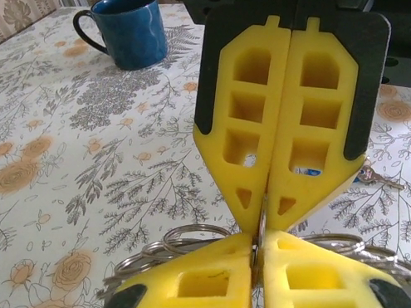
* **TCP centering move for the blue mug at (133, 31):** Left by 16 centimeters / up by 0 centimeters.
* **estimated depth of the blue mug at (133, 31):** 43 centimeters.
